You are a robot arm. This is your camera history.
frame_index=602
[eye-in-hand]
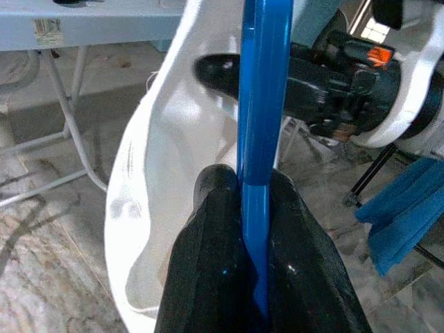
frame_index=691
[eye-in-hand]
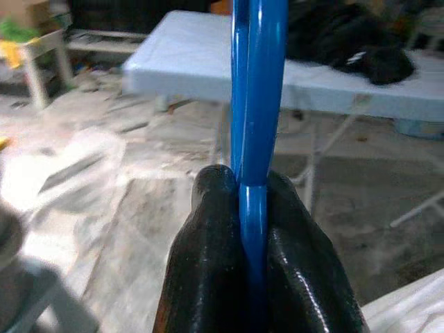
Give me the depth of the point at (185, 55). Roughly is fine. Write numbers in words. Fifty-three centimetres.
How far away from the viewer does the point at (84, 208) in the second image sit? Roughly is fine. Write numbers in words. One hundred eighteen centimetres.
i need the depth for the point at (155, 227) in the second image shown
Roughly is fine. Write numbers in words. One hundred fifteen centimetres.
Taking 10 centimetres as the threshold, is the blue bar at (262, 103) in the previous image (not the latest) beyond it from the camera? No.
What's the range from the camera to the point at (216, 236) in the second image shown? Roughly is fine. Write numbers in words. Six centimetres.
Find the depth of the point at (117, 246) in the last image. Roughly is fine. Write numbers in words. One hundred five centimetres.
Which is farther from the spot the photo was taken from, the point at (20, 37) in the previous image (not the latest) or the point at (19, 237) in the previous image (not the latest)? The point at (19, 237) in the previous image (not the latest).
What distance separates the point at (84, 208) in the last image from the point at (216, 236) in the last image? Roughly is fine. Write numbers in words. One hundred twenty-eight centimetres.
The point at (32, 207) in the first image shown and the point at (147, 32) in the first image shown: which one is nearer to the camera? The point at (147, 32) in the first image shown.
